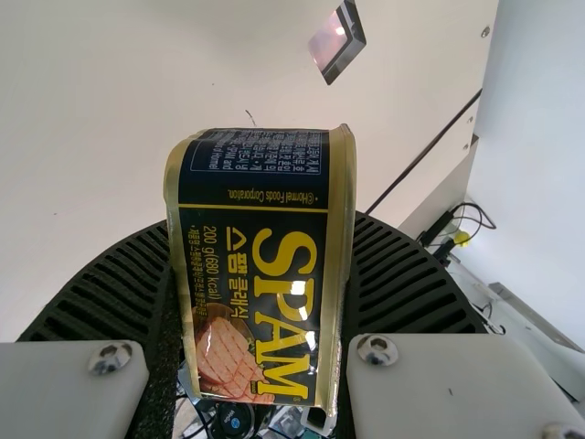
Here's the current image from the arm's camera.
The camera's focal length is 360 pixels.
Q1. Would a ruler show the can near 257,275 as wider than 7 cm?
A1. No

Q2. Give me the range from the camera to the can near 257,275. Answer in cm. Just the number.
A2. 9.7

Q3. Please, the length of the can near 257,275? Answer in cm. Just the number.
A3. 8.7

